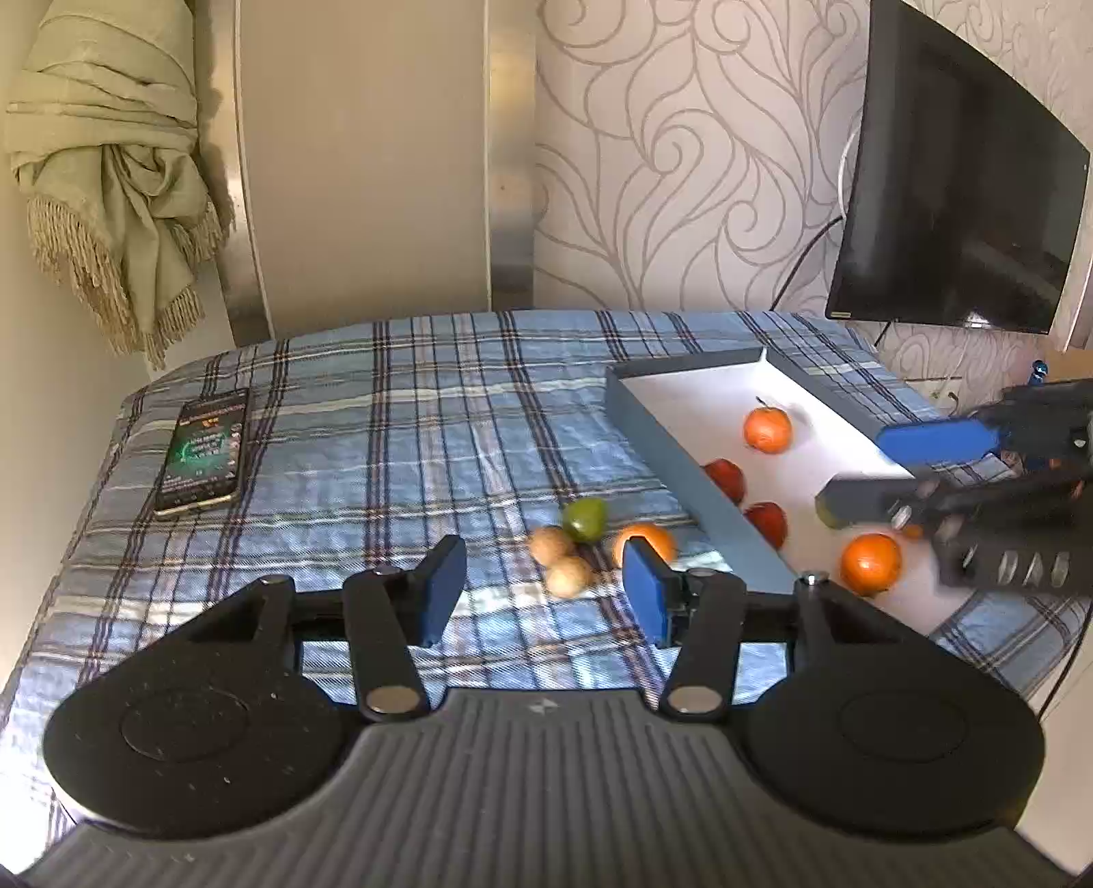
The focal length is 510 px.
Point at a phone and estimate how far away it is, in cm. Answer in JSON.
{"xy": [203, 466], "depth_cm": 33.1}
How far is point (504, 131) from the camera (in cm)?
48.6
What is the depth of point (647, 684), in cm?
21.7
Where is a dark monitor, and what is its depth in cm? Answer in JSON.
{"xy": [962, 229], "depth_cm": 61.7}
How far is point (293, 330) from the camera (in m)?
0.575
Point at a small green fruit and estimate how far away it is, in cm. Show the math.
Pixel: (586, 516)
Endpoints: (584, 497), (584, 542)
Size in the image = 542 - 497 = 45 px
Actual size: about 2.6 cm
Depth = focal length * actual size / size in the image = 510 * 2.6 / 45 = 29.5 cm
